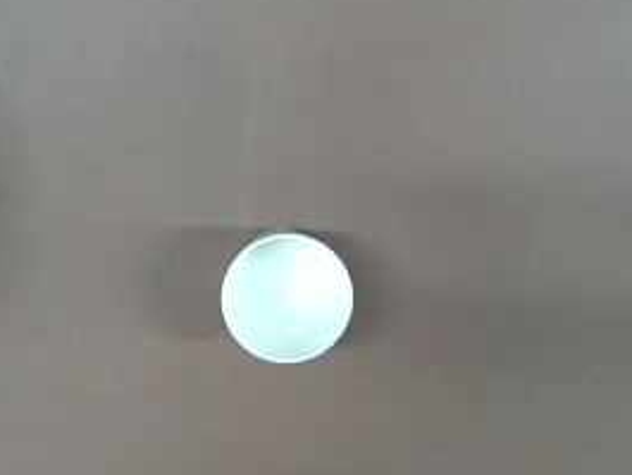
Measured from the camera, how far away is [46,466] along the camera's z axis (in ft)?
2.087

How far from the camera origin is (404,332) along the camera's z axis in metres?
0.642

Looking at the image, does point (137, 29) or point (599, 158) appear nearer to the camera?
point (137, 29)

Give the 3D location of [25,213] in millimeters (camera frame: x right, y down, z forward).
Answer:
(-194, -16, 605)

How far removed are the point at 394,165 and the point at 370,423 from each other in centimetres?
17.9

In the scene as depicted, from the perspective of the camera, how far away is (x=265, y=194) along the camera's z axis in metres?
0.617

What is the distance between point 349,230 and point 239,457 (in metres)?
0.175

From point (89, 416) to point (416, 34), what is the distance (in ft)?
1.112

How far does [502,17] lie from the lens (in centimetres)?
61.1

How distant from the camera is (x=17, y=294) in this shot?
0.614 m

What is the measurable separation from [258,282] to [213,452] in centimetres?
15.9

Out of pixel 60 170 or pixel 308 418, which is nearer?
pixel 60 170

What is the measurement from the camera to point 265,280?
1.805 ft

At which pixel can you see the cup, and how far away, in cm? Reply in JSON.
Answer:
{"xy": [287, 294], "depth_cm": 55.2}

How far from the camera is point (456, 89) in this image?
2.022 ft

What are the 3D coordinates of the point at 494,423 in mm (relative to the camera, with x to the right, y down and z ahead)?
(123, 128, 658)

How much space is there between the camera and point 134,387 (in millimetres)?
632
